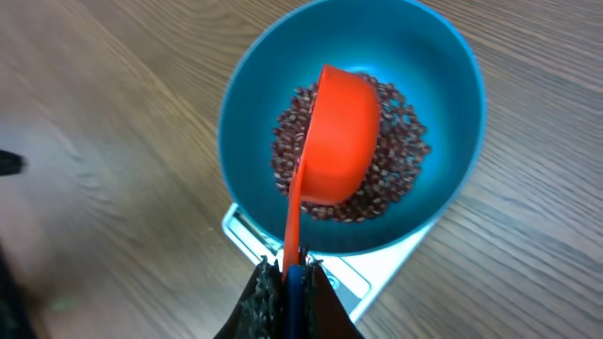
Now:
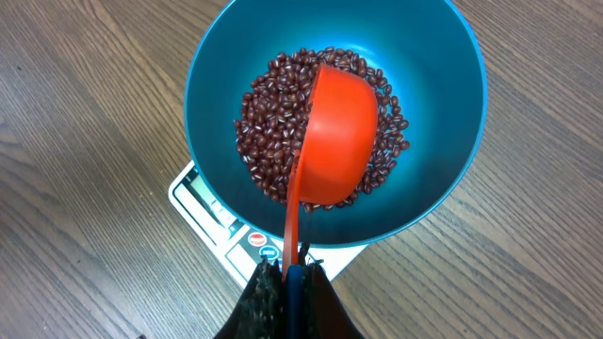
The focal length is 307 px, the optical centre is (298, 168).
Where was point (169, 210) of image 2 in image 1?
[227, 242]
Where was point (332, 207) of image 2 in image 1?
[363, 219]
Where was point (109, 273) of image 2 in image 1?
[185, 303]
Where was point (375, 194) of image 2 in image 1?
[404, 201]
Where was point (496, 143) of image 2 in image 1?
[535, 132]
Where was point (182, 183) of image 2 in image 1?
[234, 216]
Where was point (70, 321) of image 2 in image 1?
out of view
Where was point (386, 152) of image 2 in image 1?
[409, 159]
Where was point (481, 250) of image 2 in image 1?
[541, 248]
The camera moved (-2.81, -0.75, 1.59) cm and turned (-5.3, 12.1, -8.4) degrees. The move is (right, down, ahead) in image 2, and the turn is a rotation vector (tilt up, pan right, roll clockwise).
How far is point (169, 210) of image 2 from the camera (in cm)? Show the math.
Match in image 1: (227, 242)
Lens distortion: small
Without the rotation = (227, 242) rotated by (5.3, -12.1, 8.4) degrees = (147, 200)
Shift in x = 147 - 169 = -22 px
Pixels from centre = 147 - 298 = -151 px
Depth = (focal length × move right - pixels from centre × move ahead) / shift = (307 × (-2.81) - (-151) × 1.59) / (-22) = (-862.67 - (-240.09)) / (-22) = -622.58 / (-22) = 28.3 cm
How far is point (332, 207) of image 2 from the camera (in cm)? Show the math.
Match in image 1: (363, 219)
Lens distortion: small
Without the rotation = (363, 219) rotated by (5.3, -12.1, 8.4) degrees = (291, 193)
Shift in x = 291 - 332 = -41 px
Pixels from centre = 291 - 298 = -7 px
Depth = (focal length × move right - pixels from centre × move ahead) / shift = (307 × (-2.81) - (-7) × 1.59) / (-41) = (-862.67 - (-11.13)) / (-41) = -851.54 / (-41) = 20.8 cm
